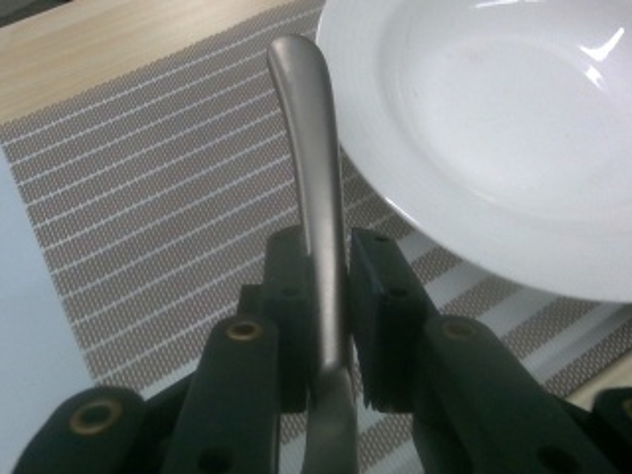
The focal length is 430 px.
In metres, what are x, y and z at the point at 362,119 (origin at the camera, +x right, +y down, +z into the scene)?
(0.019, -0.048, 0.179)

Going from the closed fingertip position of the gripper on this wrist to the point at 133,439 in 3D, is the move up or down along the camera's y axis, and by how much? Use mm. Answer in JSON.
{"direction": "down", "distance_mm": 18}

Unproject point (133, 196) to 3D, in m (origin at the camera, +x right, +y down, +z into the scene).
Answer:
(-0.085, -0.019, 0.193)

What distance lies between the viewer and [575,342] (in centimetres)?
18.3

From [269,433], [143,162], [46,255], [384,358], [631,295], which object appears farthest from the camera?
[143,162]

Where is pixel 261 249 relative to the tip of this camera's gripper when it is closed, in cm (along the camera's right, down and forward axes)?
(-2.6, -0.2, 7.4)

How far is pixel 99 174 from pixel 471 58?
0.640 feet

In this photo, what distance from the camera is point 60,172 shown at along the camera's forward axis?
194 millimetres

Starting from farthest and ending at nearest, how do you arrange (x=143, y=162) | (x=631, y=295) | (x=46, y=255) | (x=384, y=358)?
(x=143, y=162) → (x=46, y=255) → (x=631, y=295) → (x=384, y=358)

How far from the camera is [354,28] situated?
0.20 meters

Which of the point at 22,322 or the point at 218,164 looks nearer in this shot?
the point at 22,322

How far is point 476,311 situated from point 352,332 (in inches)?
4.36

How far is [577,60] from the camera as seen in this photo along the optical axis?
232 millimetres

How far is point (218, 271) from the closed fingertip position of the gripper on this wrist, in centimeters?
8.1

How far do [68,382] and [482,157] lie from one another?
8.04 inches

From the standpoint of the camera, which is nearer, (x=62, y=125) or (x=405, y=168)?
(x=405, y=168)

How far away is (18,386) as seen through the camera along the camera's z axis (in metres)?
0.16

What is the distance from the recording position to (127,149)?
0.20 meters

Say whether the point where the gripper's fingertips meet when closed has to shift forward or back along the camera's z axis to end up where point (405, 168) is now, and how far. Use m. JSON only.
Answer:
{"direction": "forward", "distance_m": 0.060}

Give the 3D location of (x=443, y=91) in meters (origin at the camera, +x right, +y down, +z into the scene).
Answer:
(0.063, -0.072, 0.218)

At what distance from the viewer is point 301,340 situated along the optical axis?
8.0cm

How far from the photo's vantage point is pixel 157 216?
0.19m

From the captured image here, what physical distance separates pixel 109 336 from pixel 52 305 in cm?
2.9

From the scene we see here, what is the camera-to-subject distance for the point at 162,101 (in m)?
0.21

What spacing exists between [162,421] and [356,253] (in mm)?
50

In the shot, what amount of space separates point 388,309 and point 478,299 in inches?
4.92

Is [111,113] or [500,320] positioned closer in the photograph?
[500,320]
